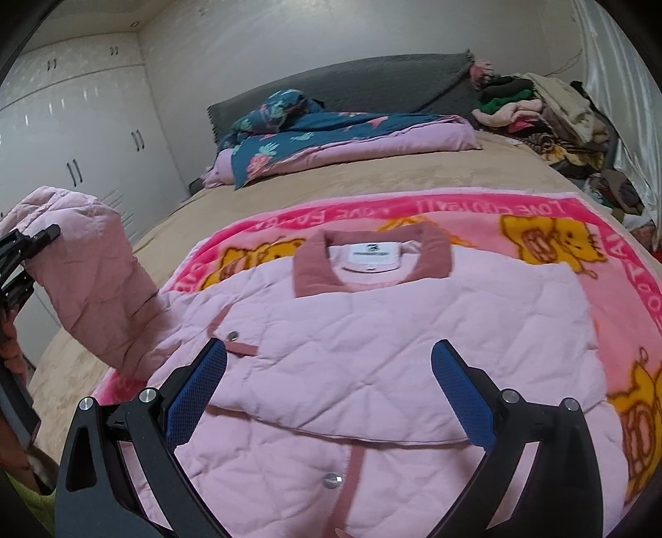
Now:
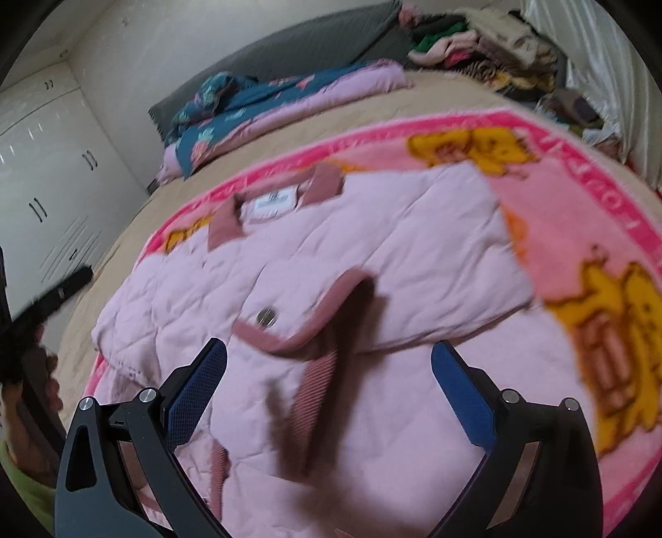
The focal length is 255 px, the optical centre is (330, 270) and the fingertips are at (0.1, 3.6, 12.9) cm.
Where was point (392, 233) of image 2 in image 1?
[522, 330]
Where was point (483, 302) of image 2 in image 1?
[581, 398]
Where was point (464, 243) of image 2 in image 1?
[575, 348]
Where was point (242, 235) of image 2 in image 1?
[340, 286]
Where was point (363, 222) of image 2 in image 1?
[496, 311]
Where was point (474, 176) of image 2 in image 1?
[574, 281]
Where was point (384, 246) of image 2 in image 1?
[519, 343]
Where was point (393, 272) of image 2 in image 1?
[527, 369]
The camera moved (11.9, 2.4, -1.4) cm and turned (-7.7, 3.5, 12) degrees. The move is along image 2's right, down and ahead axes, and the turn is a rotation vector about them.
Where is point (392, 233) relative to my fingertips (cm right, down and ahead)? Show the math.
Same point in image 1: (522, 330)
Lens distortion: too large to triangulate
Estimated depth ≈ 20.5 cm
Right of the camera ≈ 5.1 cm
Down from the camera ≈ -3.1 cm
Offset = (right, down, depth) − fingertips = (5.1, -3.1, 20.5) − (0.1, 3.6, 12.9) = (5.0, -6.7, 7.6) cm
Would closing now pinch that exact spot? no
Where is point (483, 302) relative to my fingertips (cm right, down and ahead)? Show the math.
Same point in image 1: (581, 398)
Lens distortion: too large to triangulate
Estimated depth ≈ 15.2 cm
Right of the camera ≈ 10.5 cm
Down from the camera ≈ 2.2 cm
Offset = (right, down, depth) − fingertips = (10.5, 2.2, 15.2) − (0.1, 3.6, 12.9) = (10.4, -1.4, 2.3) cm
Would closing now pinch that exact spot? no
